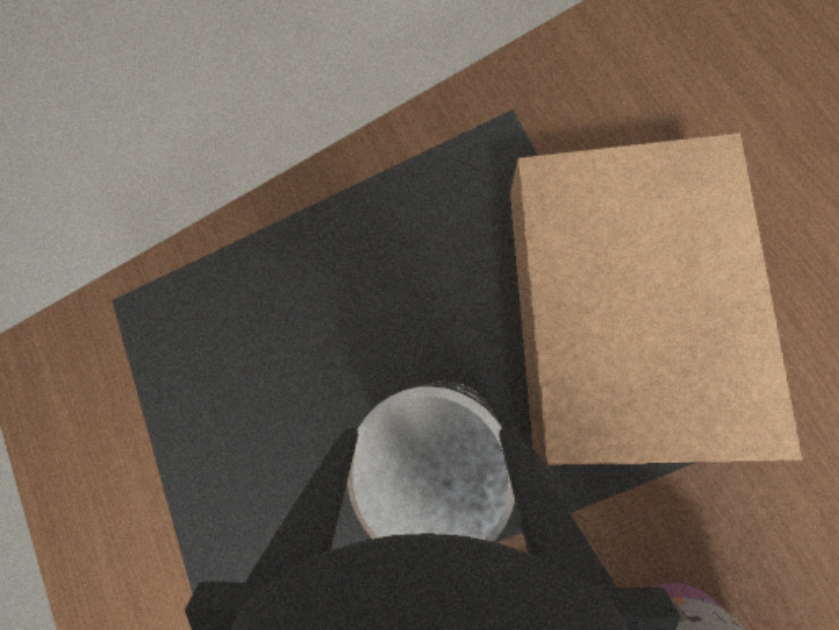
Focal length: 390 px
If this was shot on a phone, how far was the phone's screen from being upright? 79 degrees.
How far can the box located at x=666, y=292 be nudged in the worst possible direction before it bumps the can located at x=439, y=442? 0.022 m.
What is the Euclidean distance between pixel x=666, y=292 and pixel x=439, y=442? 0.155 m.
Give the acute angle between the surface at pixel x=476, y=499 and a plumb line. 90 degrees.
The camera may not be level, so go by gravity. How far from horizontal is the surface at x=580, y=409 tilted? 0 degrees.
